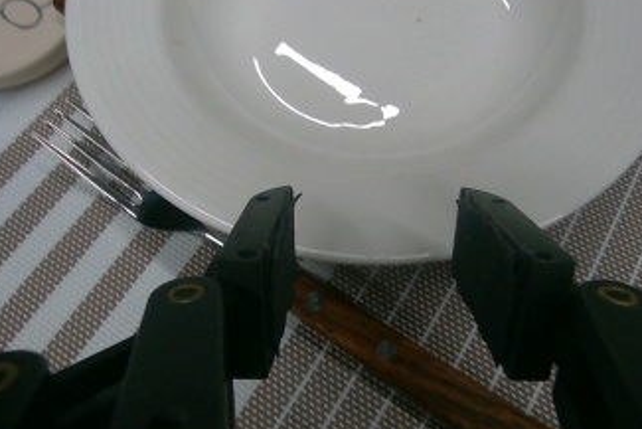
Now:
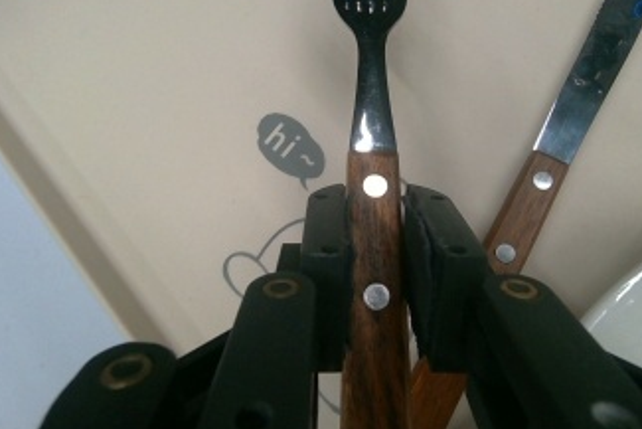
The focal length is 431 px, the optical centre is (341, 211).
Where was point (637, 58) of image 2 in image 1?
out of view
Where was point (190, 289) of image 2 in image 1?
out of view
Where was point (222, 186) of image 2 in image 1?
out of view
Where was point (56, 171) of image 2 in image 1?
out of view
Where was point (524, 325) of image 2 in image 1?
on the gripper
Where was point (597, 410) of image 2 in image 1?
on the gripper
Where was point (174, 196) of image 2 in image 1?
out of view
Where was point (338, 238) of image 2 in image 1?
on the gripper
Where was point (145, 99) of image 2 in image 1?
out of view
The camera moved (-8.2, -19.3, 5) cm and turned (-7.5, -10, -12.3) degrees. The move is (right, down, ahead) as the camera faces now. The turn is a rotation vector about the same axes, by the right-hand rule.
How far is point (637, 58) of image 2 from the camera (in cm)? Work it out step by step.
Match in image 1: out of view, so can't triangulate
Estimated depth ≈ 15.0 cm
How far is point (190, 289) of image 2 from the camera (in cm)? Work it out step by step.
Match in image 1: out of view, so can't triangulate
Estimated depth ≈ 15.5 cm
